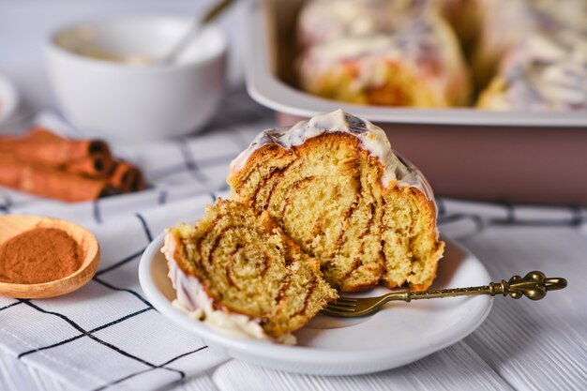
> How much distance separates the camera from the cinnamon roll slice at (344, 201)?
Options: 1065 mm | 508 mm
508 mm
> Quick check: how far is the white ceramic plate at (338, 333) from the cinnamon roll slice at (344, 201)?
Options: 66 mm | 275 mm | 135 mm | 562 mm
66 mm
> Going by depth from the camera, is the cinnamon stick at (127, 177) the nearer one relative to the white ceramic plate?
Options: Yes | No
No
